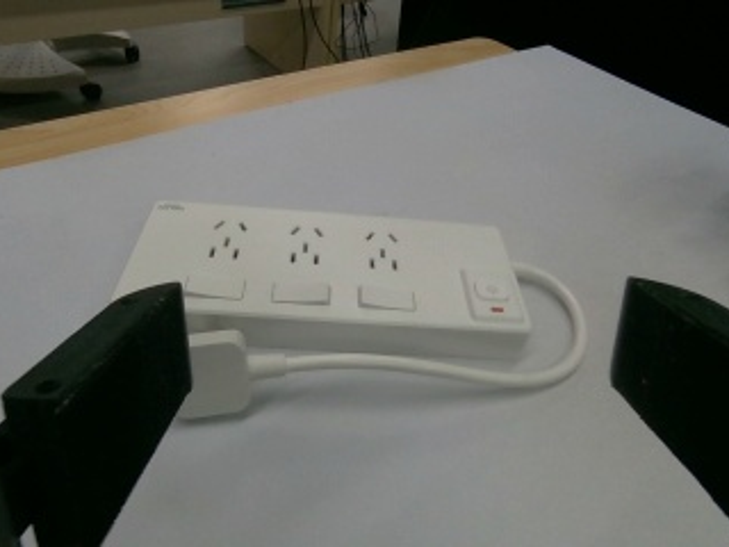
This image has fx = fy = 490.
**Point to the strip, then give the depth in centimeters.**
(322, 267), 27 cm

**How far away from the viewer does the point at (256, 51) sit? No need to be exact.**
about 209 cm

